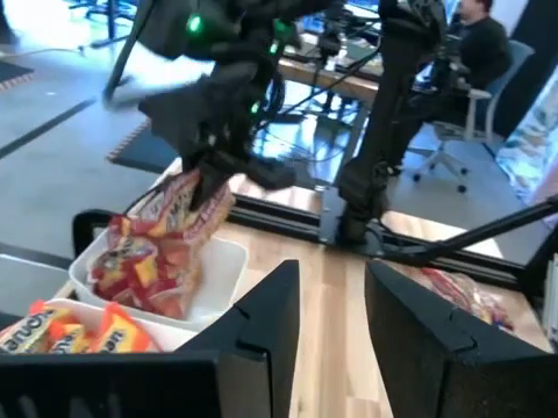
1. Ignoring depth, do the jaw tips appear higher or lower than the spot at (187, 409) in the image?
The jaw tips are higher in the image.
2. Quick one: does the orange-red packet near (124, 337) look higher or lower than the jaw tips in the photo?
The orange-red packet near (124, 337) is lower in the photo.
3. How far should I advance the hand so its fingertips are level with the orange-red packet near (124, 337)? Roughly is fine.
Estimated 22 centimetres.
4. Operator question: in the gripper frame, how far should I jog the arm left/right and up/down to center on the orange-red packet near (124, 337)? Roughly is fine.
Move the gripper 19 centimetres left and 20 centimetres down.
